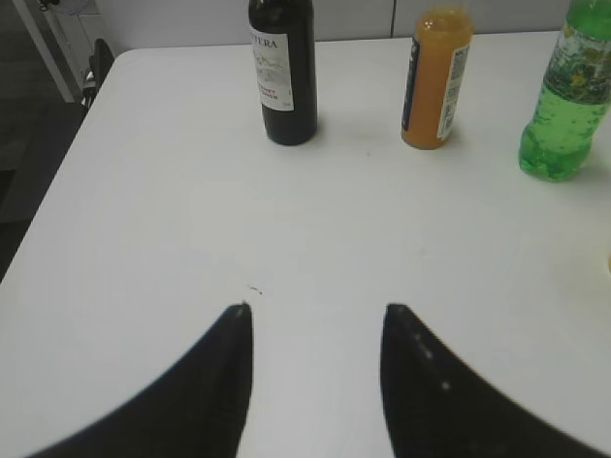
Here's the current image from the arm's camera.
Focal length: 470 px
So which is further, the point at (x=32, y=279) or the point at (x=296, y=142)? point at (x=296, y=142)
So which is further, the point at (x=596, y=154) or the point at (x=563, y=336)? point at (x=596, y=154)
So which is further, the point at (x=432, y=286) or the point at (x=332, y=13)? point at (x=332, y=13)
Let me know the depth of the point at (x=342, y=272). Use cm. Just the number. 41.4
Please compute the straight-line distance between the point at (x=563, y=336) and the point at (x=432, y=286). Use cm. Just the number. 10.2
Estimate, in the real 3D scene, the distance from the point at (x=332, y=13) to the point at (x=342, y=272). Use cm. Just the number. 39.0
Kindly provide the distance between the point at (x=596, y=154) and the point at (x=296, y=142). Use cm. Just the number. 31.4
